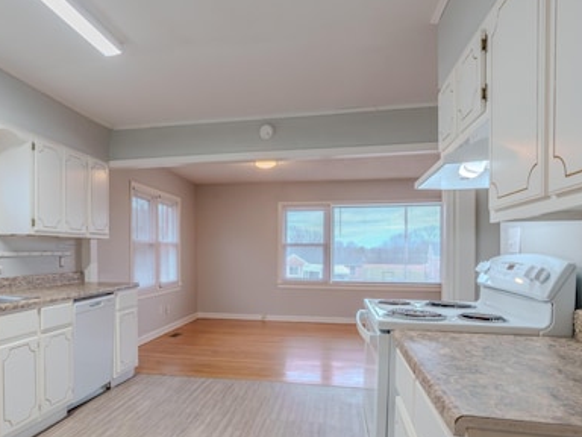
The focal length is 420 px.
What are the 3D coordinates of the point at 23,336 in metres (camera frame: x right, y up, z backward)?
(-1.68, -0.73, -2.32)

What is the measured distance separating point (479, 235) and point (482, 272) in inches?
31.7

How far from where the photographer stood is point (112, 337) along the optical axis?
11.1 ft

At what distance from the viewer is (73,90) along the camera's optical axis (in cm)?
326

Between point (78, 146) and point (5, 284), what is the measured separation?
1442 mm

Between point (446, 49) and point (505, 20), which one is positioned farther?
point (446, 49)

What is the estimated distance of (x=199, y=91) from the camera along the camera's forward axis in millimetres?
3450

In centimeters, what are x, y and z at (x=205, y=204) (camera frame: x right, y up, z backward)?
(-159, 25, -745)

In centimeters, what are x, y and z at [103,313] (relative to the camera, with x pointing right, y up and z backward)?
(-158, -80, -324)

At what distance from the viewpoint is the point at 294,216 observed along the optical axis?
7.41 meters

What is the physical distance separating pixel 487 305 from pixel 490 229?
3.25 feet

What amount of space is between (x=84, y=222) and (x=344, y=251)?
15.3ft

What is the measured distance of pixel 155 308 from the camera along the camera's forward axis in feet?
18.3

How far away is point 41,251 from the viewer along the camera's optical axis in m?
3.35

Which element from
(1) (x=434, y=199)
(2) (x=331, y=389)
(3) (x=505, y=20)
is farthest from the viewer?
(1) (x=434, y=199)

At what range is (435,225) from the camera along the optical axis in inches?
284

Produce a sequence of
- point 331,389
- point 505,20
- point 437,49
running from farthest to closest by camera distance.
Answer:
1. point 331,389
2. point 437,49
3. point 505,20

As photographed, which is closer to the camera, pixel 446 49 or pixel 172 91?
pixel 446 49

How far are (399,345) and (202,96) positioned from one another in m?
2.75

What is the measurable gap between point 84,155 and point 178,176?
2820mm

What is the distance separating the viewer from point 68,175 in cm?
342

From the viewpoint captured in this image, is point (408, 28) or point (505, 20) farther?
point (408, 28)

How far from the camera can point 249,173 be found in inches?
256
